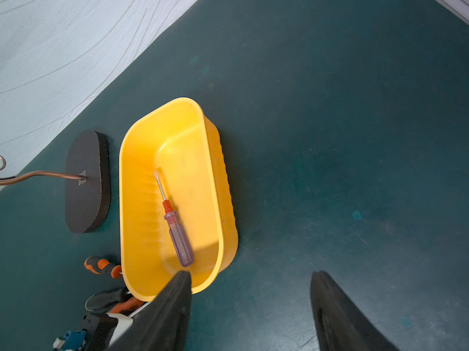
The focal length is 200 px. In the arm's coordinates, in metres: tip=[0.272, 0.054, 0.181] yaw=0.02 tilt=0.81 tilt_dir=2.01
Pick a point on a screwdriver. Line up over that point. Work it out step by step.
Screwdriver: at (181, 242)
Going straight down, the gripper lands at: (297, 251)
Gap right in the image ≈ -0.174 m
Gap up in the image ≈ 0.006 m
Image right, in the arm's axes = (cos(yaw), sin(yaw)) = (cos(0.02), sin(0.02)) = (1.000, 0.020)
Image up, in the arm's axes = (-sin(yaw), cos(yaw)) = (-0.020, 1.000)
Move = gap right · image right + gap up · image up = -0.174 · (1.000, 0.020) + 0.006 · (-0.020, 1.000) = (-0.174, 0.003) m
Goal = tip + move = (0.272, 0.054) + (-0.174, 0.003) = (0.098, 0.057) m
Length of the move = √((-0.174)² + 0.003²) = 0.174 m
Lined up to begin with (within 0.02 m)? 0.174 ≥ 0.02, so no
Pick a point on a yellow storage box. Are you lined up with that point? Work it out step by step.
Yellow storage box: at (171, 142)
Going straight down, the gripper lands at: (297, 251)
Gap right in the image ≈ -0.220 m
Gap up in the image ≈ 0.172 m
Image right, in the arm's axes = (cos(yaw), sin(yaw)) = (cos(0.02), sin(0.02)) = (1.000, 0.020)
Image up, in the arm's axes = (-sin(yaw), cos(yaw)) = (-0.020, 1.000)
Move = gap right · image right + gap up · image up = -0.220 · (1.000, 0.020) + 0.172 · (-0.020, 1.000) = (-0.223, 0.168) m
Goal = tip + move = (0.272, 0.054) + (-0.223, 0.168) = (0.049, 0.222) m
Length of the move = √((-0.223)² + 0.168²) = 0.279 m
Lined up (within 0.02 m)? 0.279 ≥ 0.02, so no
